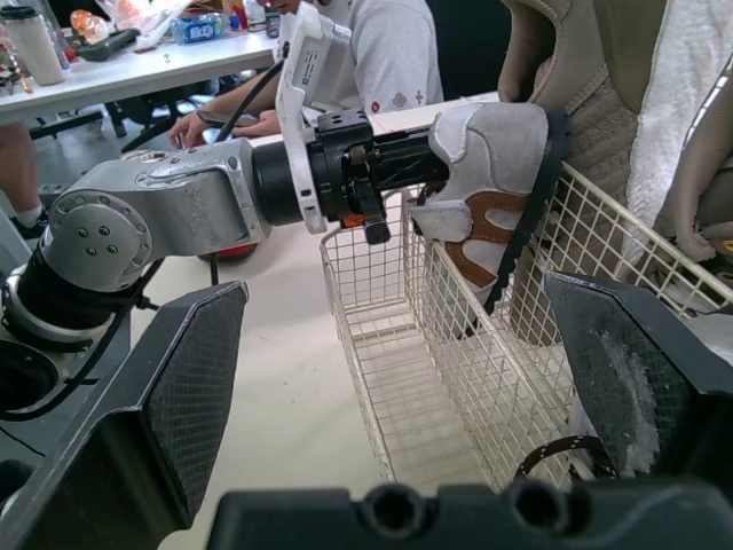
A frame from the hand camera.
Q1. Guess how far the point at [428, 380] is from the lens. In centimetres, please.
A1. roughly 36.8 centimetres

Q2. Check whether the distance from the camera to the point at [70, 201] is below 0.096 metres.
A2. no

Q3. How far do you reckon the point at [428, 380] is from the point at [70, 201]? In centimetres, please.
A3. roughly 27.7 centimetres

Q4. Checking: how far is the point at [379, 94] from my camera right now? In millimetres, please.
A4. roughly 842 millimetres

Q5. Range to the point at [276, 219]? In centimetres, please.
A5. roughly 24.8 centimetres

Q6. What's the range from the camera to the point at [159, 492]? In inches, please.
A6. roughly 2.6 inches

